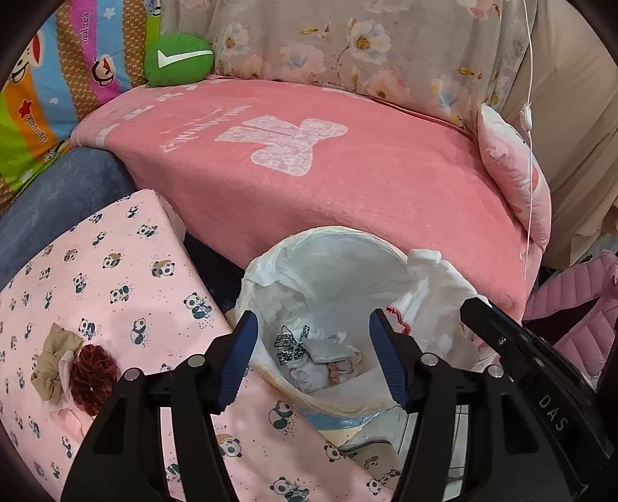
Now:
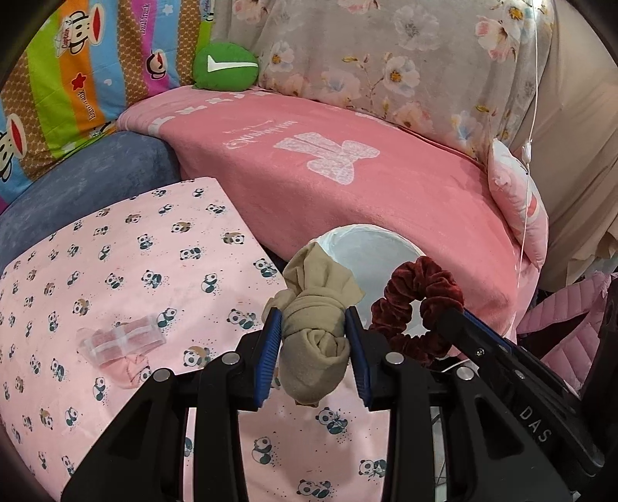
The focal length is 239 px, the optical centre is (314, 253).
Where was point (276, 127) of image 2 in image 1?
[224, 116]
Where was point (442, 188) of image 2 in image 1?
[427, 165]
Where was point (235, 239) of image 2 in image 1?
[164, 270]
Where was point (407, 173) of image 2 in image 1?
[382, 150]
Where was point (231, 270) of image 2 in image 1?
[159, 313]
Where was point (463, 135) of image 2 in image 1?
[446, 102]
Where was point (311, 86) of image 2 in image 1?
[270, 65]
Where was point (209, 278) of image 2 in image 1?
[138, 325]
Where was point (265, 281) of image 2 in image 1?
[198, 324]
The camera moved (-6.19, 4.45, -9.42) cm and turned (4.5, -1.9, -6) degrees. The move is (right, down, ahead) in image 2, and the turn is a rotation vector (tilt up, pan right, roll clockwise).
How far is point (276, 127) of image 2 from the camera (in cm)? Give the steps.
Same point in image 1: (224, 116)
Lens distortion: too large to triangulate
Depth by eye ≈ 61.2 cm
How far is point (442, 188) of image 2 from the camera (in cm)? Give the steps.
Same point in image 1: (427, 165)
Lens distortion: too large to triangulate
Depth by eye ≈ 55.7 cm
